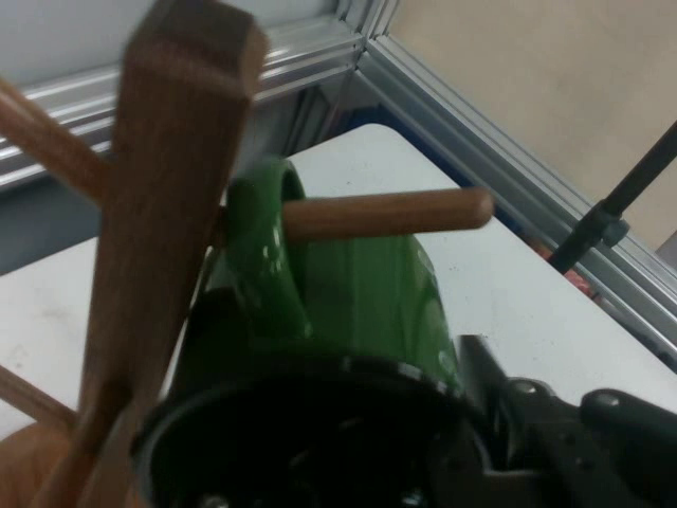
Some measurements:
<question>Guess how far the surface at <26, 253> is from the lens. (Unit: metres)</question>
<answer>0.794 metres</answer>
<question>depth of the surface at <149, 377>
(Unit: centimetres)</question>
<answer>18.1 centimetres</answer>
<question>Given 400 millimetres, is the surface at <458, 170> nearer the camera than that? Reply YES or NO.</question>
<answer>NO</answer>
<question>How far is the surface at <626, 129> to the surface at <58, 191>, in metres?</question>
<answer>0.698 metres</answer>
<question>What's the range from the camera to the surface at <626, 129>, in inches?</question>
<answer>32.1 inches</answer>
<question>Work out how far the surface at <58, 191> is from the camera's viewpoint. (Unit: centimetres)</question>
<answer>75.5 centimetres</answer>
